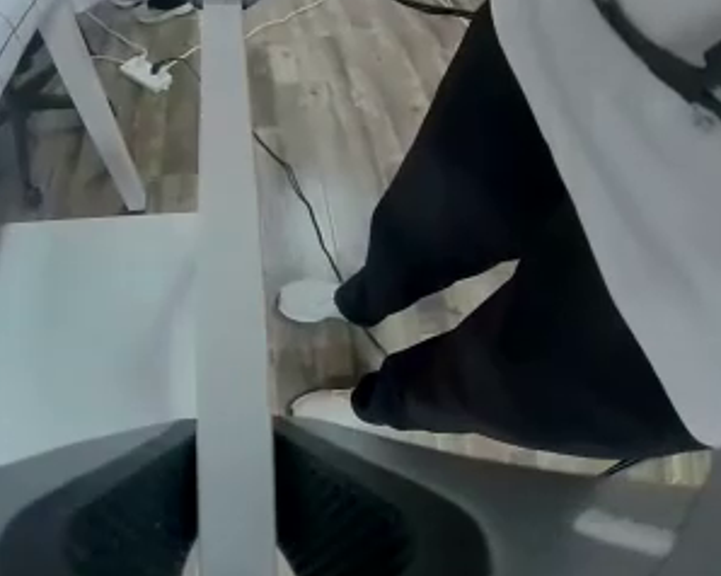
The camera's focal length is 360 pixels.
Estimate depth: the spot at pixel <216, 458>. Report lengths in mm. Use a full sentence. Measured from the camera, the spot at pixel <216, 458> is 85 mm away.
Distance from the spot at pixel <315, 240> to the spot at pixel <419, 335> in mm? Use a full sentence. The spot at pixel <419, 335> and the spot at pixel <315, 240> are 385 mm apart.
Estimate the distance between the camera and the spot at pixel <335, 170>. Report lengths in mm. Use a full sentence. The spot at pixel <335, 170> sits 1140 mm from the camera.
